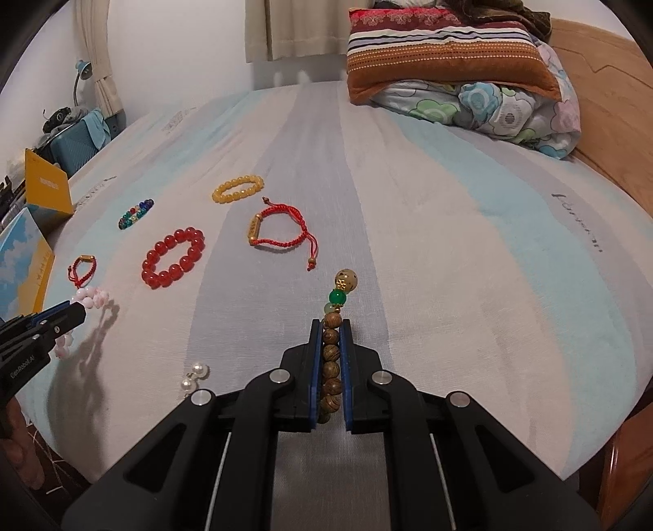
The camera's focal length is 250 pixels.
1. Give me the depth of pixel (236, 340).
Approximately 16.4 centimeters.
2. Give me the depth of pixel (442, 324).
Approximately 16.8 centimeters.
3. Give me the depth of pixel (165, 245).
Approximately 22.9 centimeters.
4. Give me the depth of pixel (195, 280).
Approximately 20.2 centimeters.
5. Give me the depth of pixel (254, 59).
Approximately 75.5 centimeters.
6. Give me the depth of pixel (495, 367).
Approximately 14.0 centimeters.
